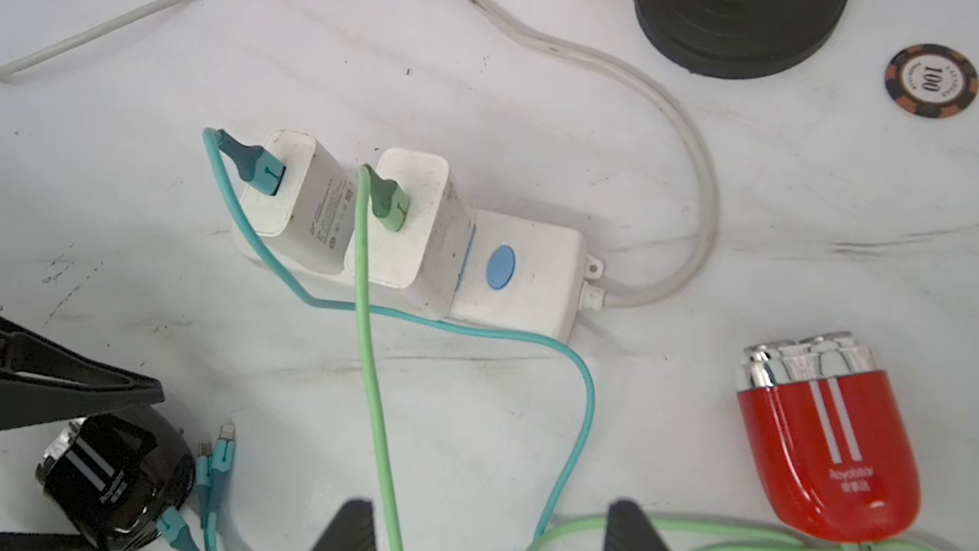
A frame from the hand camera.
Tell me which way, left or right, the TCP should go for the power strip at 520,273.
Right.
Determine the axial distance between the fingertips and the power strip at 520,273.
16.8 centimeters.
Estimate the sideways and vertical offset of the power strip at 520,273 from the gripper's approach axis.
Right 1.3 centimeters; down 5.6 centimeters.
